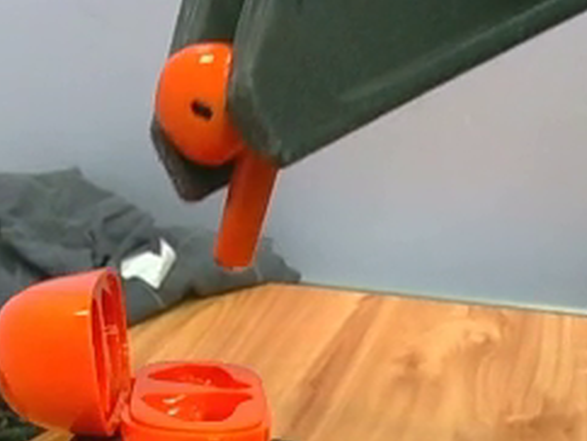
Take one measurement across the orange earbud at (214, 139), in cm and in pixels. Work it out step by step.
Real size ≈ 2.8 cm
Edges: (182, 51), (254, 247)
Size in the image = √((254 - 182)² + (247 - 51)²) = 209 px
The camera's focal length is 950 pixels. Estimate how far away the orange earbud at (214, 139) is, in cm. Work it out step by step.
Depth = focal length × real size / size in the image = 950 × 2.8 / 209 = 12.7 cm
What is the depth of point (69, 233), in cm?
80.5
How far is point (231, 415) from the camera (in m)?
0.124
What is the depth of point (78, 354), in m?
0.121
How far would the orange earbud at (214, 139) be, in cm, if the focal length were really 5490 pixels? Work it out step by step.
Depth = focal length × real size / size in the image = 5490 × 2.8 / 209 = 73.6 cm
